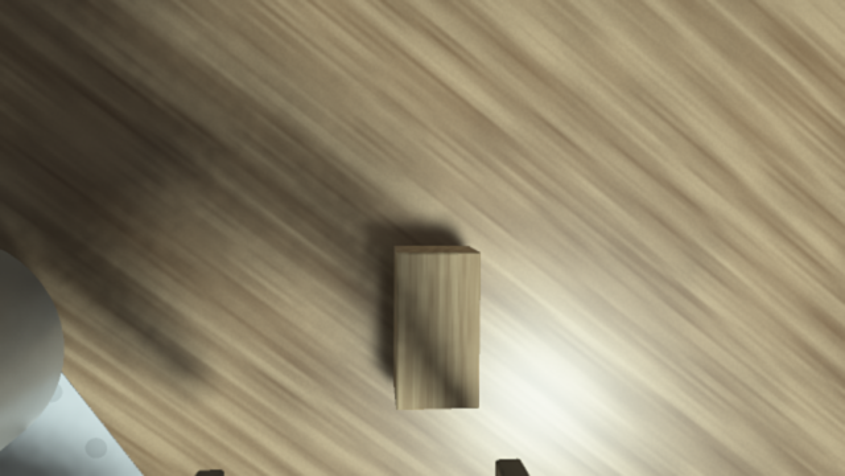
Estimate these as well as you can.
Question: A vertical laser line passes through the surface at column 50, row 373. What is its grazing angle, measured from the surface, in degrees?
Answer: 3 deg

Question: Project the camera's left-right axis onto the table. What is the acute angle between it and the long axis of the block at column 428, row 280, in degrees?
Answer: 90 deg

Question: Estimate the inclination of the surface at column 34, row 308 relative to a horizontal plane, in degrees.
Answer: 87 deg

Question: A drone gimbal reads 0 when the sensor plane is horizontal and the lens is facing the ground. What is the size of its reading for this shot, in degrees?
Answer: 6 deg

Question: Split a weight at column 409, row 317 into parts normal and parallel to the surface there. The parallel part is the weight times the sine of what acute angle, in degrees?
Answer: 0 deg

